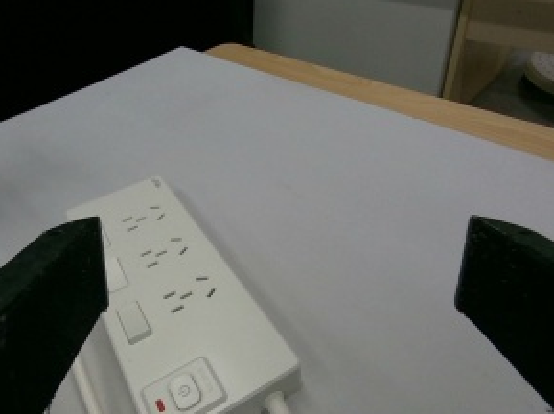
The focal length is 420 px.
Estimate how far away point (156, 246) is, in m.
0.297
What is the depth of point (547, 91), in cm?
147.8
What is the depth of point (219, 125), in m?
0.470
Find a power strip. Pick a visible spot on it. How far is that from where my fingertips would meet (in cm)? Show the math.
Where the fingertips would meet: pixel (275, 231), depth ≈ 11.2 cm
Power strip: pixel (206, 355), depth ≈ 22.8 cm
Forward = object depth - fingertip depth = 22.8 - 11.2 = 11.6 cm
Right of the fingertips ≈ -2.9 cm
Down from the fingertips ≈ 7.5 cm
Total distance = sqrt(forward^2 + right^2 + down^2) = sqrt(11.6^2 + (-2.9)^2 + 7.5^2) = 14.1 cm
